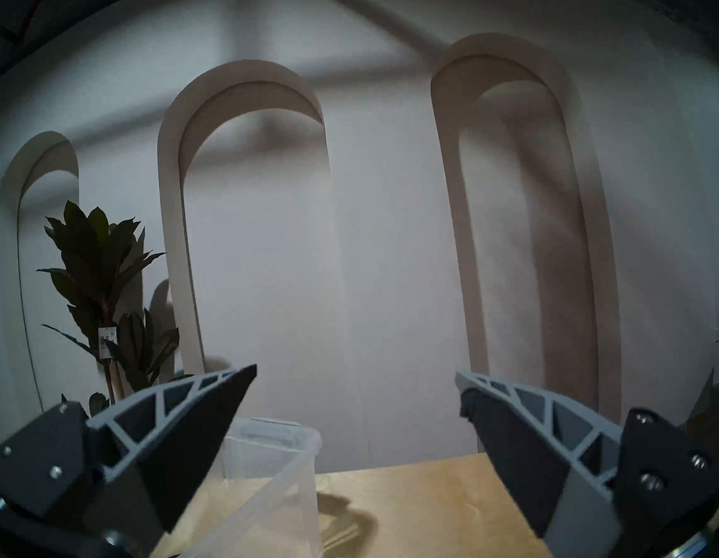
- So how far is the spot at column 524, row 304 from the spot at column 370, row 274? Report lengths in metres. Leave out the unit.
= 0.86
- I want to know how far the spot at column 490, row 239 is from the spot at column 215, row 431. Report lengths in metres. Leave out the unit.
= 1.68
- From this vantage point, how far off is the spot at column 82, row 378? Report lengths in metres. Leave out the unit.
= 1.49
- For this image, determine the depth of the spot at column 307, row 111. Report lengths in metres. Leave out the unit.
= 1.56
